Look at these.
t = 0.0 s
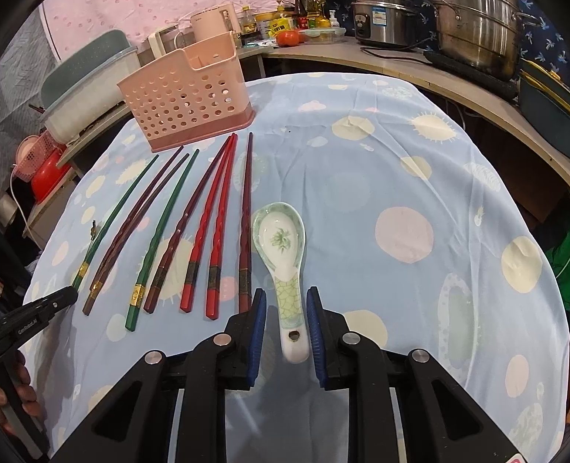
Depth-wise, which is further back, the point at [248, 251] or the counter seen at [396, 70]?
counter seen at [396, 70]
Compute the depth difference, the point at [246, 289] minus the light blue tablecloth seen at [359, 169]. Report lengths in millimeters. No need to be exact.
-52
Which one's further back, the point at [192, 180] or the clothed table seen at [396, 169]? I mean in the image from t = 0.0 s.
point at [192, 180]
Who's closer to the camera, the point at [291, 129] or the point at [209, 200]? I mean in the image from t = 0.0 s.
point at [209, 200]
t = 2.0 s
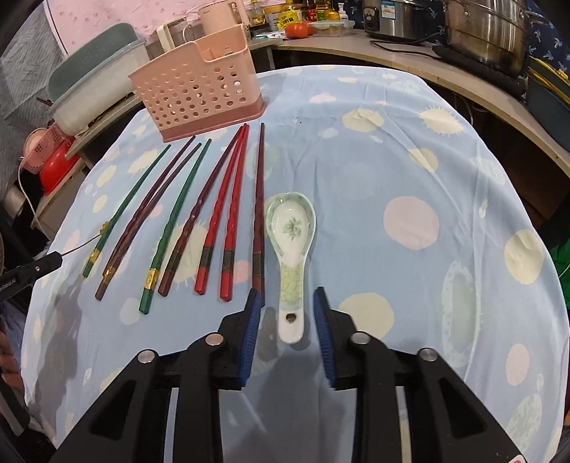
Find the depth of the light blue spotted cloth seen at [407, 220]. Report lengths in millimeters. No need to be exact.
161
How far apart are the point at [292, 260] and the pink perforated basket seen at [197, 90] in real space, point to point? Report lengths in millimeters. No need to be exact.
280
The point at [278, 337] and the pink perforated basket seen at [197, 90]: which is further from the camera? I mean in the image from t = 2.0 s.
pink perforated basket seen at [197, 90]
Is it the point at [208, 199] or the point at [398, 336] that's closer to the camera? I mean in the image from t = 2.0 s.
point at [398, 336]
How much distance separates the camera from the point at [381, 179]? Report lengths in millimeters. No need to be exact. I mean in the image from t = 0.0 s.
189
